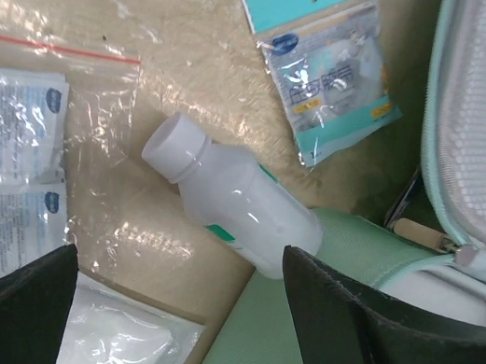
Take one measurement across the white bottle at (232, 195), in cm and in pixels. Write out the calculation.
Actual size ~ 3.9 cm
Edge pixels: (203, 225), (261, 166)
Apparent size = sqrt((261 - 203)**2 + (225 - 166)**2) = 83 px
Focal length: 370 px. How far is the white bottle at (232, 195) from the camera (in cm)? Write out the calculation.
Depth = focal length * actual size / apparent size = 370 * 3.9 / 83 = 17.4 cm
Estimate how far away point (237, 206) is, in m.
0.168
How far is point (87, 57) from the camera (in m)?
0.173
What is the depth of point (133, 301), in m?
0.207
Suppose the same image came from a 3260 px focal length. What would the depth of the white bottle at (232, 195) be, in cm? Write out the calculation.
Depth = focal length * actual size / apparent size = 3260 * 3.9 / 83 = 153.2 cm
